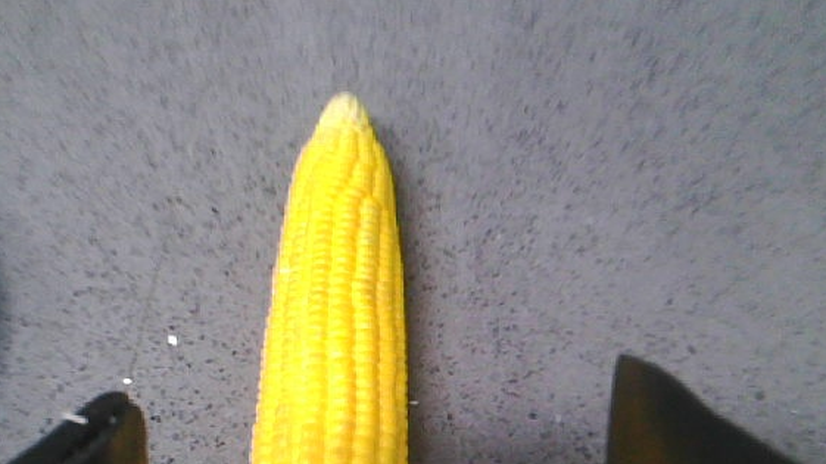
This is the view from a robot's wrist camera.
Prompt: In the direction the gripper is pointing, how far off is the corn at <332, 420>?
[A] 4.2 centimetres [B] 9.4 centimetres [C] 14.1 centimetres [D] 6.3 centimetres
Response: [B] 9.4 centimetres

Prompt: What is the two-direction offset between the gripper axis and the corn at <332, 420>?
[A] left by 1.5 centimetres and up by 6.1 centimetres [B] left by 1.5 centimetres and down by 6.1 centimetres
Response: [B] left by 1.5 centimetres and down by 6.1 centimetres

